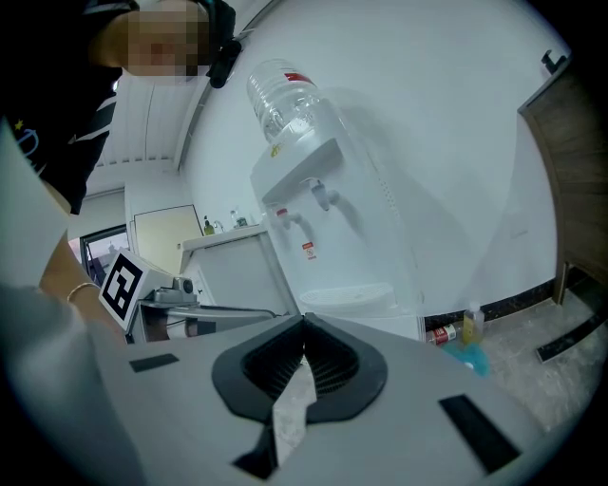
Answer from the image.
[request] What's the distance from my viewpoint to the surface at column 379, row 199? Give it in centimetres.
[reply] The camera is 21.7 cm from the surface at column 379, row 199.
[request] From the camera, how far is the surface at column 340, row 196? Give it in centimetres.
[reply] Somewhere near 27.6 cm.
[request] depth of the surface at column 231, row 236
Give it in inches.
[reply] 29.6 in from the camera.
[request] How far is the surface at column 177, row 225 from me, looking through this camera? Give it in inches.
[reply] Maybe 67.2 in.
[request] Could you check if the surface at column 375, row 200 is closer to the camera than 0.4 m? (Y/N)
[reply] Y
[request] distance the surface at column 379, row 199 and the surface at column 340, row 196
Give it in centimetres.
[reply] Close to 8.1 cm.
